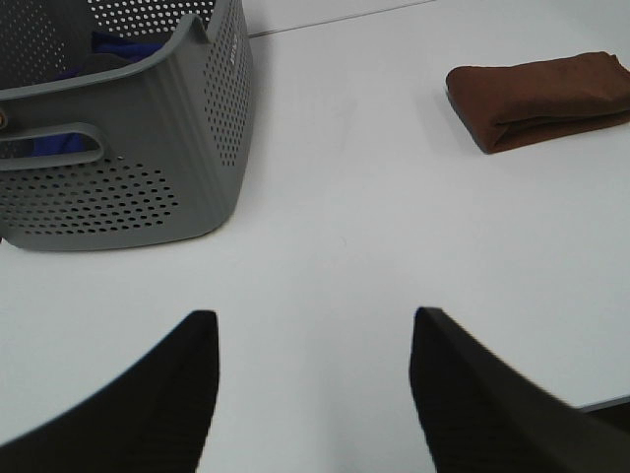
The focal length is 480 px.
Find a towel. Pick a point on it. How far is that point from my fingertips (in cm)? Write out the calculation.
Where the fingertips would meet: at (313, 342), depth ≈ 12.1 cm
Towel: at (541, 98), depth ≈ 47.3 cm
Forward = object depth - fingertip depth = 47.3 - 12.1 = 35.2 cm
Right of the fingertips ≈ 22.1 cm
Down from the fingertips ≈ -14.4 cm
Total distance = √(forward² + right² + down²) = √(35.2² + 22.1² + (-14.4)²) = 44.0 cm
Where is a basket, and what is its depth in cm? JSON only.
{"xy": [128, 168], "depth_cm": 38.4}
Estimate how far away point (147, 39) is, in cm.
67.6
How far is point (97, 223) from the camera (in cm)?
43.4
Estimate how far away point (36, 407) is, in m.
0.382
